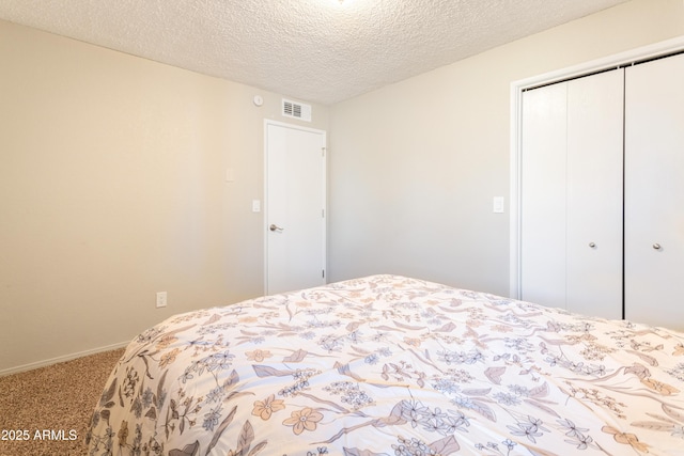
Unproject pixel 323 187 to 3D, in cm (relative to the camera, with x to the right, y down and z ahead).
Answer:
(-22, -47, 365)

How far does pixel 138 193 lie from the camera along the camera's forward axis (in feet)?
8.16

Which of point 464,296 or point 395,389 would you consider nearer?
point 395,389

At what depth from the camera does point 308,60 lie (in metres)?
2.52

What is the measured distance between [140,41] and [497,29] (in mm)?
2465

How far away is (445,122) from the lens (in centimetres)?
262

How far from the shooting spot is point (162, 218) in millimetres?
2600

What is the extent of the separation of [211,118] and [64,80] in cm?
98

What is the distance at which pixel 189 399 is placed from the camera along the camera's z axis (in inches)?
30.2

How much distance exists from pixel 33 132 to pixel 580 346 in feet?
10.4

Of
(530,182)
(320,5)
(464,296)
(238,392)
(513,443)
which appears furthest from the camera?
(530,182)

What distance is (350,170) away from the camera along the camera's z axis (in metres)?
3.46

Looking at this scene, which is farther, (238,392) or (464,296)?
(464,296)

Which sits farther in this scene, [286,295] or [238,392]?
[286,295]

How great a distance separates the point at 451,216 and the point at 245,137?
2.04 m

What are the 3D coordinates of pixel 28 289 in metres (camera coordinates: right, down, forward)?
(-2.11, 0.42, 2.11)

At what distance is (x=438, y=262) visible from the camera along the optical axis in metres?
2.70

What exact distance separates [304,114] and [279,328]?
9.20 feet

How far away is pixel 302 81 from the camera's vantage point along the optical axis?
293 cm

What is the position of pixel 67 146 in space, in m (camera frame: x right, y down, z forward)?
(-1.92, -0.57, 2.20)

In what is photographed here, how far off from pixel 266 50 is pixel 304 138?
3.77ft

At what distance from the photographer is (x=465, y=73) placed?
249cm

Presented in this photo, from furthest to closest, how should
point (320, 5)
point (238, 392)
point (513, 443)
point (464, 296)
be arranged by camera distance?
point (320, 5)
point (464, 296)
point (238, 392)
point (513, 443)
